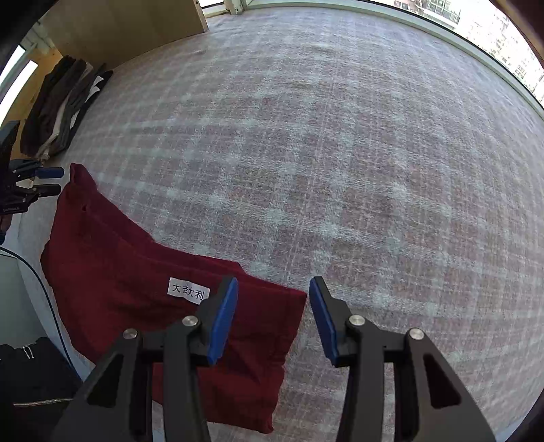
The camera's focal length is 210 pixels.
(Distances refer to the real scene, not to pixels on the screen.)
[INFO] range the spot at (275, 314) to the spot at (262, 272): 3 cm
[INFO] camera range to the spot at (308, 244): 13 cm
[INFO] closer to camera (the spot at (95, 228) vs the spot at (218, 270)): The spot at (218, 270)
[INFO] further back: the spot at (275, 314) or the spot at (371, 115): The spot at (371, 115)
